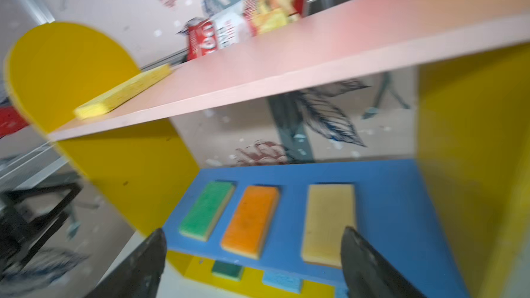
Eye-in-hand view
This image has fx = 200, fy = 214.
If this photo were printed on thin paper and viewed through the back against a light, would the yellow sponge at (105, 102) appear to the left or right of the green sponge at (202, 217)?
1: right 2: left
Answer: 1
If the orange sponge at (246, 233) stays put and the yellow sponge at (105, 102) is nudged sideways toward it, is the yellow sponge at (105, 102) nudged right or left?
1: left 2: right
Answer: 2
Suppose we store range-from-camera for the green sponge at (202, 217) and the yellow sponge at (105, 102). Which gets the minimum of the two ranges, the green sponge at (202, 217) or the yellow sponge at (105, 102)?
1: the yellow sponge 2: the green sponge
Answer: 1
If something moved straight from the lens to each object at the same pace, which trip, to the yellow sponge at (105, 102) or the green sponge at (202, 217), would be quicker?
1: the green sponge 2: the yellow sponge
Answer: 2
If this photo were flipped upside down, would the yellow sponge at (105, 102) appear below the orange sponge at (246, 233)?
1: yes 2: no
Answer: 1
